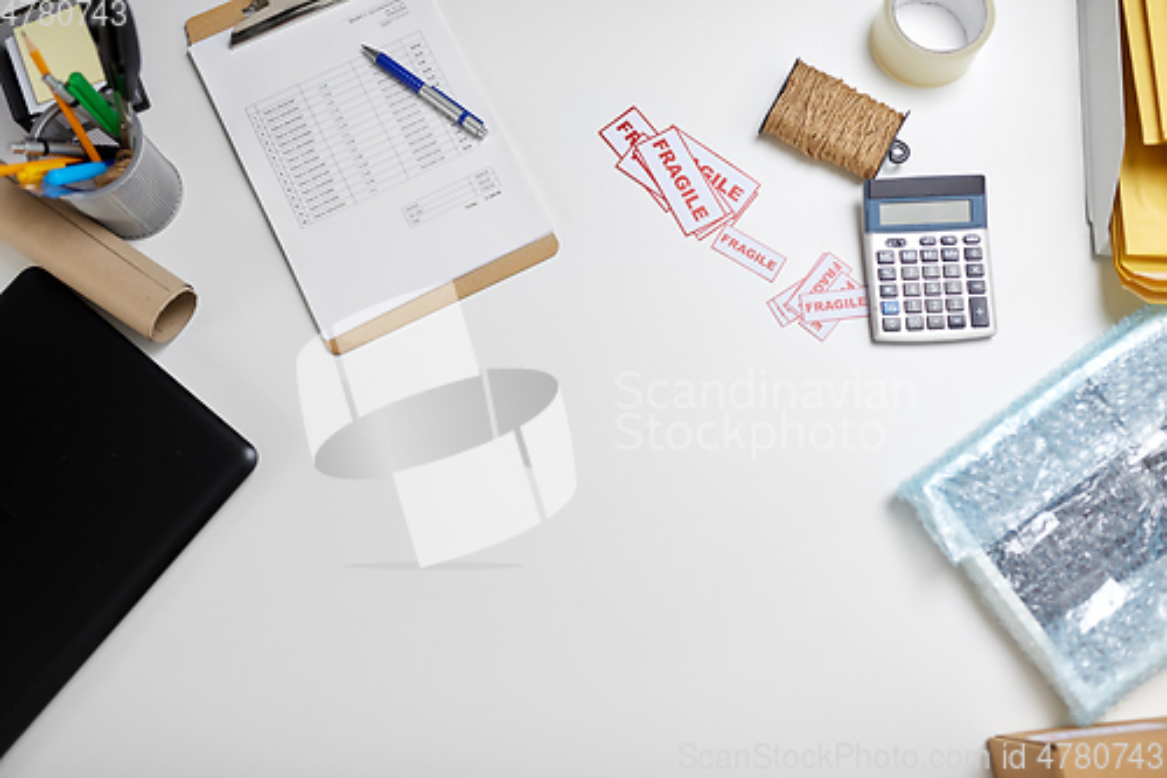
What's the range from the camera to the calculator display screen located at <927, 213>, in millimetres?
941

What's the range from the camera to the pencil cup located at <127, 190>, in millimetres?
907

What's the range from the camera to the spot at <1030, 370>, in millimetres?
946

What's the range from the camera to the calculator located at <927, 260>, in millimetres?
936

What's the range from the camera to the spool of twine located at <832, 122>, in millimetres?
945

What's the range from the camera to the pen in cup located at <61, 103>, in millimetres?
864

